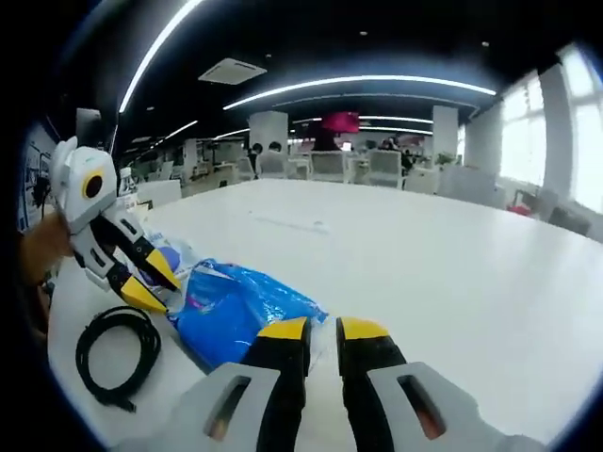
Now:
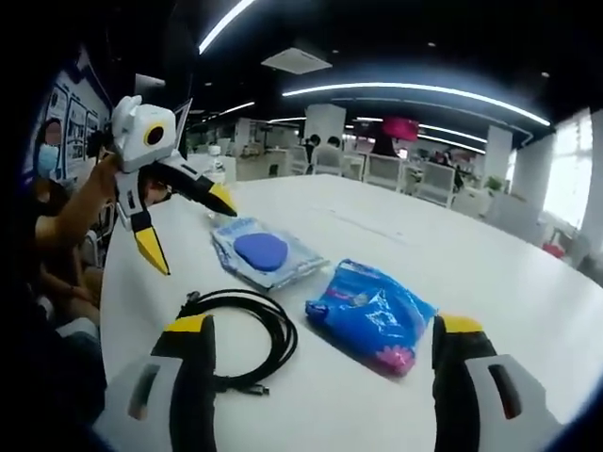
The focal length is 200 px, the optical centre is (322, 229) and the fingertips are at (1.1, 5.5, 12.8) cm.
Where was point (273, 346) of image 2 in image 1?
[141, 357]
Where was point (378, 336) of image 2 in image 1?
[221, 345]
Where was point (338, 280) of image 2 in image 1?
[194, 285]
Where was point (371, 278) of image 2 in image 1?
[226, 279]
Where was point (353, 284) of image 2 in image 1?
[207, 289]
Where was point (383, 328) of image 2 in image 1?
[231, 334]
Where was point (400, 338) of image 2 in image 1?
[247, 345]
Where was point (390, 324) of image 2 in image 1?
[238, 330]
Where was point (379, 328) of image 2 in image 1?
[224, 335]
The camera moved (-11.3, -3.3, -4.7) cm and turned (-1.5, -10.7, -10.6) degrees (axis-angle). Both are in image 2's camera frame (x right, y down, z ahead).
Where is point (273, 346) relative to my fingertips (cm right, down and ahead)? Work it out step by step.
Match in image 1: (141, 357)
Lens distortion: too large to triangulate
Estimated depth ≈ 17.0 cm
Right of the camera ≈ -4.8 cm
Down from the camera ≈ 11.7 cm
Offset = (right, down, depth) − fingertips = (-4.8, 11.7, 17.0) − (1.1, 5.5, 12.8) = (-5.9, 6.2, 4.2) cm
Between the fingers? no
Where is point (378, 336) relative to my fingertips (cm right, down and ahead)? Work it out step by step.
Match in image 1: (221, 345)
Lens distortion: too large to triangulate
Estimated depth ≈ 16.3 cm
Right of the camera ≈ 5.3 cm
Down from the camera ≈ 10.1 cm
Offset = (right, down, depth) − fingertips = (5.3, 10.1, 16.3) − (1.1, 5.5, 12.8) = (4.2, 4.6, 3.5) cm
Between the fingers? no
